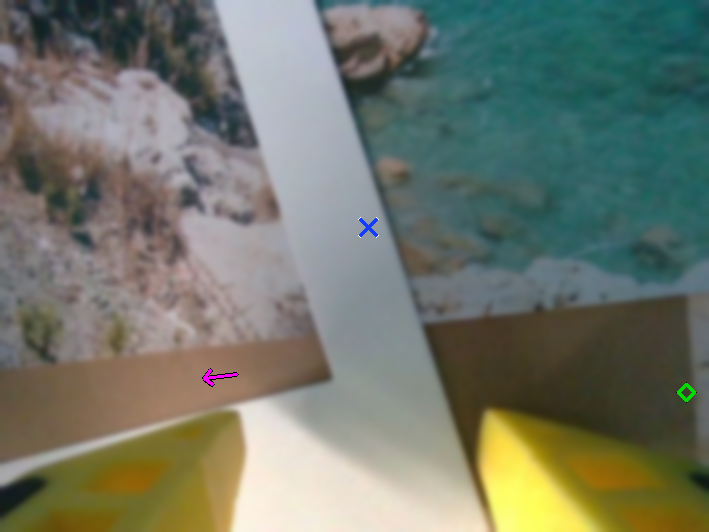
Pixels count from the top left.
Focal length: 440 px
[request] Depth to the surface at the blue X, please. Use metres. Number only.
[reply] 0.099
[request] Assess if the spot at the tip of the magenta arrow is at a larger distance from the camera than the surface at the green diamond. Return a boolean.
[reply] true
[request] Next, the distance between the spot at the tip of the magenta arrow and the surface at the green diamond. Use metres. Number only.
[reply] 0.110
